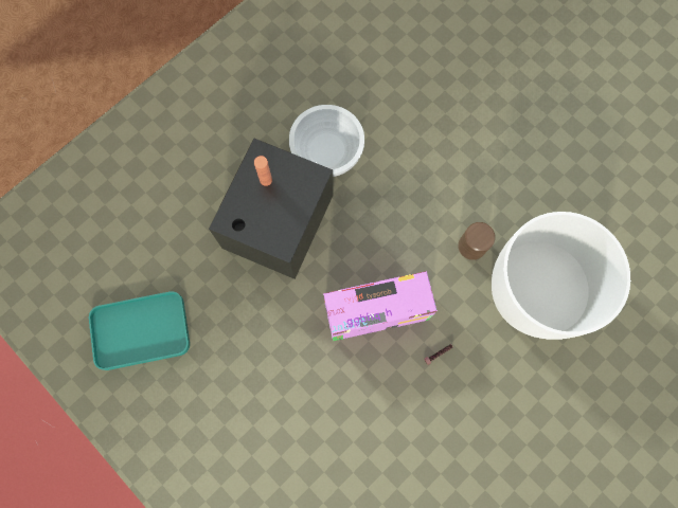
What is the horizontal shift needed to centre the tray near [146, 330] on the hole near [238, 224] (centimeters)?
14.2 cm
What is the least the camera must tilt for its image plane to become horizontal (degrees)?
14 degrees
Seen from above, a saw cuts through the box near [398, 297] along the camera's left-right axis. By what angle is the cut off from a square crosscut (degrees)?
76 degrees
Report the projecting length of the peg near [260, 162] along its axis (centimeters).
4.5 cm
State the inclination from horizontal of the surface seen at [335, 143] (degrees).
1 degree
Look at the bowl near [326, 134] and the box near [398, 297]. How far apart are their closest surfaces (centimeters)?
12.6 cm
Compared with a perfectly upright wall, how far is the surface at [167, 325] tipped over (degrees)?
90 degrees
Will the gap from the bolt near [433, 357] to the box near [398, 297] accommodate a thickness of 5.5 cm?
no
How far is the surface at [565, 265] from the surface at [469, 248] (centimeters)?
11.2 cm
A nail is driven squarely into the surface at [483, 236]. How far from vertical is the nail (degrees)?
0 degrees
